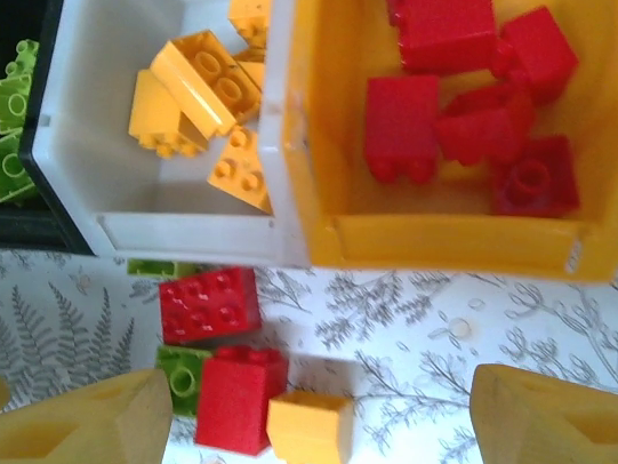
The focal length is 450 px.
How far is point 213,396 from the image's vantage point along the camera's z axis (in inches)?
8.10

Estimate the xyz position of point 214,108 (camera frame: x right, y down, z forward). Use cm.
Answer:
(-4.5, -5.9, 21.0)

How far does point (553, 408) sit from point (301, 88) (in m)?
0.130

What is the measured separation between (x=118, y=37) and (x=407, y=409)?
23.8 centimetres

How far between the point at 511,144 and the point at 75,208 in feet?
0.655

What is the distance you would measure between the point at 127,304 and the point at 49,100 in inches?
4.76

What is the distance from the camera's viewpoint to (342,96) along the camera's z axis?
0.203 m

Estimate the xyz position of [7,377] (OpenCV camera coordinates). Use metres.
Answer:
(-0.189, 0.091, 0.282)

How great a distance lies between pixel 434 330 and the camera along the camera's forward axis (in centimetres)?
21.1

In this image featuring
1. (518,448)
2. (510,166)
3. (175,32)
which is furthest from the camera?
(175,32)

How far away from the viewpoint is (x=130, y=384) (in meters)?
0.083

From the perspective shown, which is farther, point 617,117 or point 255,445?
point 255,445

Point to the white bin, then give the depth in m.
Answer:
(187, 239), 0.216 m

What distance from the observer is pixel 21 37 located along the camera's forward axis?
30.8 cm

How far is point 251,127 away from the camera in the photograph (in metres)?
0.229

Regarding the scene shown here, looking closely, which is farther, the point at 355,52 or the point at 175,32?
the point at 175,32

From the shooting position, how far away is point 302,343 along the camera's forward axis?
0.229m

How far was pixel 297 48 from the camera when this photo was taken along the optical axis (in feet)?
0.547
